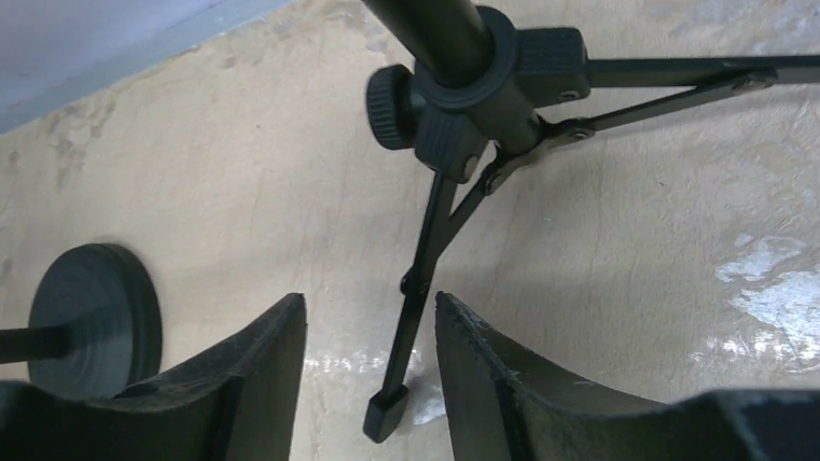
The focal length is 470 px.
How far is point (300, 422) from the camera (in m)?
0.196
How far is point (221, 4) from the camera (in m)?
0.250
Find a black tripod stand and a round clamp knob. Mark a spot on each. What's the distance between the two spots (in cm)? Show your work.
Black tripod stand: at (495, 70), depth ≈ 9.6 cm
Round clamp knob: at (392, 124), depth ≈ 11.5 cm
Difference in the image plane ≈ 2.1 cm
Depth difference = 11.5 − 9.6 = 1.9 cm
Distance = √(difference in the image plane² + depth difference²) = √(2.1² + 1.9²) = 2.8 cm
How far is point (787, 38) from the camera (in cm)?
12.8
